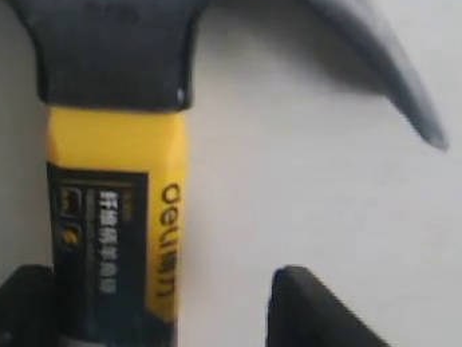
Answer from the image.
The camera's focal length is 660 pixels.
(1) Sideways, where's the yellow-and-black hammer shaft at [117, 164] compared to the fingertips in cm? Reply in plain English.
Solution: The side-to-side move that centers the gripper on the yellow-and-black hammer shaft at [117, 164] is 0.9 cm left.
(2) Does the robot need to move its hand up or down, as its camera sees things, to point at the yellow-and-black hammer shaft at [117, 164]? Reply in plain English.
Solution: In image space, the end effector points at the yellow-and-black hammer shaft at [117, 164] after moving up.
